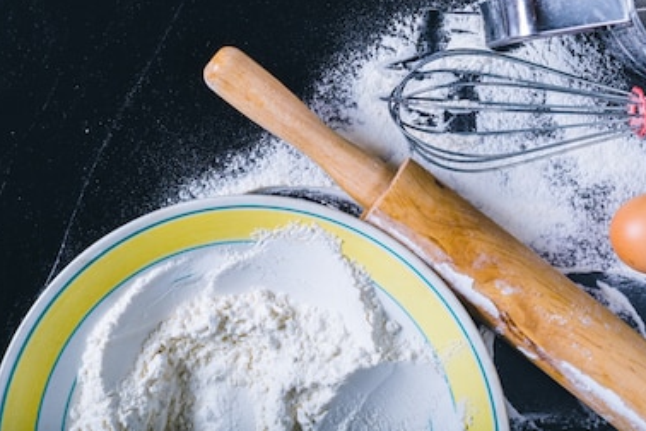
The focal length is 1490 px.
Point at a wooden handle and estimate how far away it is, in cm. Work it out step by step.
Location: (296, 123)
Opposite edges: (212, 59), (383, 190)
Span in the image = √((383 − 212)² + (190 − 59)²) = 215 px
Physical span ≈ 11.4 cm
Distance from the camera = focal length × physical span ÷ span in the image = 1490 × 11.4 ÷ 215 = 79.0 cm
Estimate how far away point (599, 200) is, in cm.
81.9
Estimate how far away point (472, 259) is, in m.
0.776
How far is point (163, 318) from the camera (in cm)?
80.0
